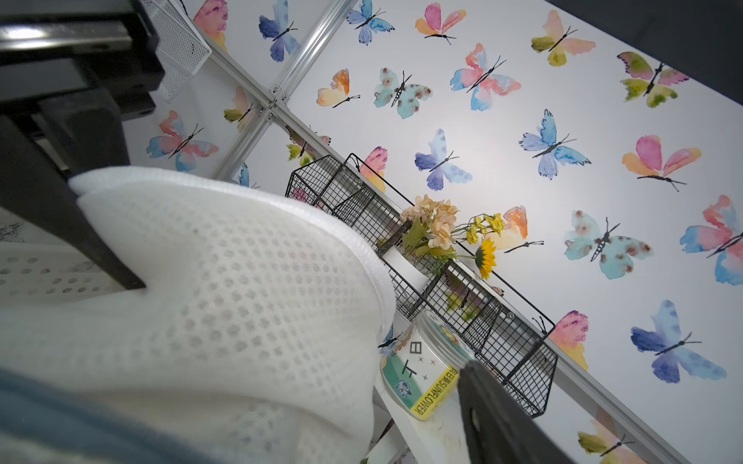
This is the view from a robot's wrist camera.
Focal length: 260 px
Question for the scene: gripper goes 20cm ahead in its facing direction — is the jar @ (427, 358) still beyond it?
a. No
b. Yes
a
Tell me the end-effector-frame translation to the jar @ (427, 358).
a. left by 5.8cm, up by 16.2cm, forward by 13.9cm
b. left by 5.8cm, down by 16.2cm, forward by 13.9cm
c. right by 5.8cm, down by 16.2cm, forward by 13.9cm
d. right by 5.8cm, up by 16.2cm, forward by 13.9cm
c
